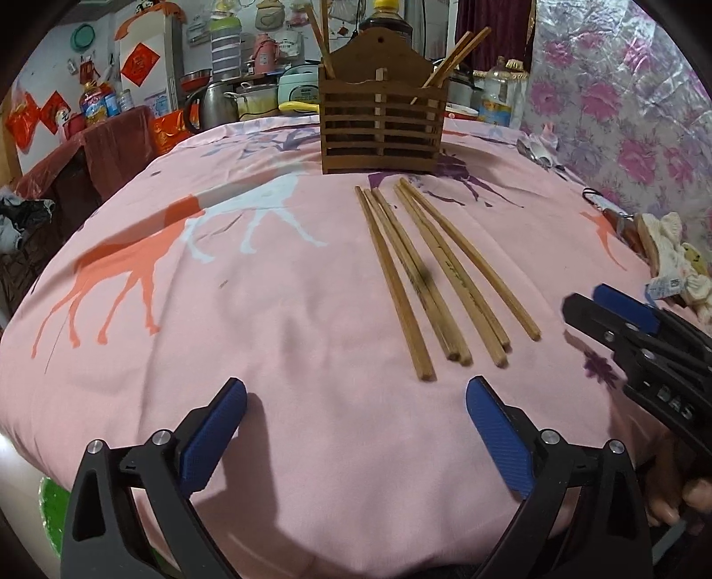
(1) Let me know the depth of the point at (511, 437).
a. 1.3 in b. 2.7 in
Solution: b. 2.7 in
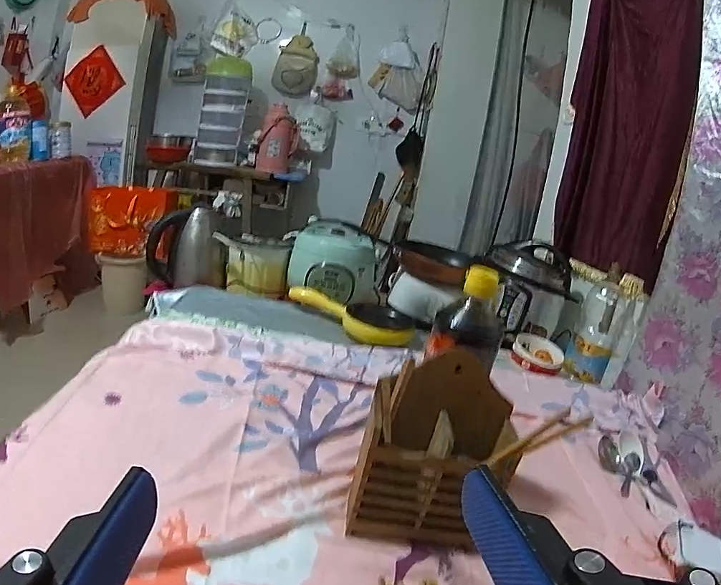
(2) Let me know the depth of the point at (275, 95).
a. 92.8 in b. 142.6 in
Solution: a. 92.8 in
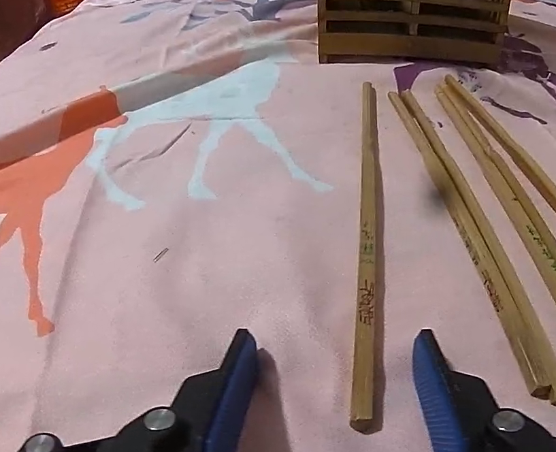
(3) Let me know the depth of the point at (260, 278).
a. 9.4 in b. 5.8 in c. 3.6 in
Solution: b. 5.8 in
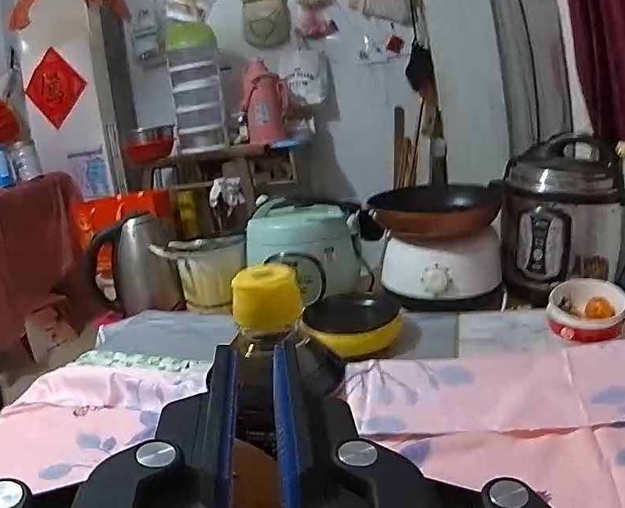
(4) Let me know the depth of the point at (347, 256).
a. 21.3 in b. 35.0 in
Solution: b. 35.0 in
